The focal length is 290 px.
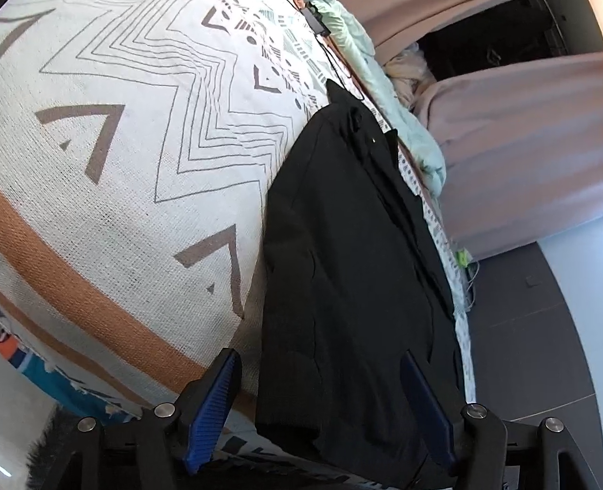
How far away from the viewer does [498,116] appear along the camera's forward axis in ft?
4.370

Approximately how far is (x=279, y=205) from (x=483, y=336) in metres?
1.948

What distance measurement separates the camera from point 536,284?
1.559 meters

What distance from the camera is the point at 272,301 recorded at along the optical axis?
124 mm

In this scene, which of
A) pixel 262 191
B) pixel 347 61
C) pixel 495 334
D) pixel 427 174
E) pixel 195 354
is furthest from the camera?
pixel 495 334

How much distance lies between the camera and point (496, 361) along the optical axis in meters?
1.398

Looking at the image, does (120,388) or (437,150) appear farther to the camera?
(437,150)

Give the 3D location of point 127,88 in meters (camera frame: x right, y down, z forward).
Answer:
(-0.086, -0.079, 0.109)

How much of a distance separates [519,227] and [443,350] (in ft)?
6.058

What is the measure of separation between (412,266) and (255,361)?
0.366 metres

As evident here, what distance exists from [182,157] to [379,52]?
1.627m

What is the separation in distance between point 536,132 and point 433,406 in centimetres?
201.8

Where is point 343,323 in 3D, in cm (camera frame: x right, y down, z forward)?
(2.3, 4.4, 15.5)

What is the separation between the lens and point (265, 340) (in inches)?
4.38

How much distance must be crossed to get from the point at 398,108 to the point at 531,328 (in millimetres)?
1579

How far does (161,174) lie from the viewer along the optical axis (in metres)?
0.114

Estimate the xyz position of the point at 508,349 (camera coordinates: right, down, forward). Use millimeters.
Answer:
(1304, 631, 1399)

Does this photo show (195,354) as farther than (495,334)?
No

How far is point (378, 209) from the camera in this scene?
14.73 inches

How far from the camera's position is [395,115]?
1113 millimetres

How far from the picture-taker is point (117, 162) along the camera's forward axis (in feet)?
0.312

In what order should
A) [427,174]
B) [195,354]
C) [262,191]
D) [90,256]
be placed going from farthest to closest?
[427,174] > [262,191] > [195,354] > [90,256]

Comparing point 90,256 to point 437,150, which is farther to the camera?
point 437,150
